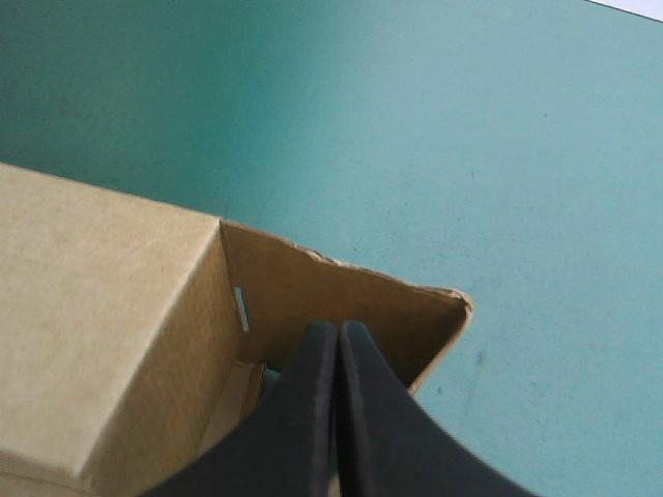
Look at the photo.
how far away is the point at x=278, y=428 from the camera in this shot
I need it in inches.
about 3.0 inches
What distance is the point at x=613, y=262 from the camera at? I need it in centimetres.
about 39.6 centimetres
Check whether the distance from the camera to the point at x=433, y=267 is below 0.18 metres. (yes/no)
no
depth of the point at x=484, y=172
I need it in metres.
about 0.419 metres
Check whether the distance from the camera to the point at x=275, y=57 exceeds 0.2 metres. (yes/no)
yes
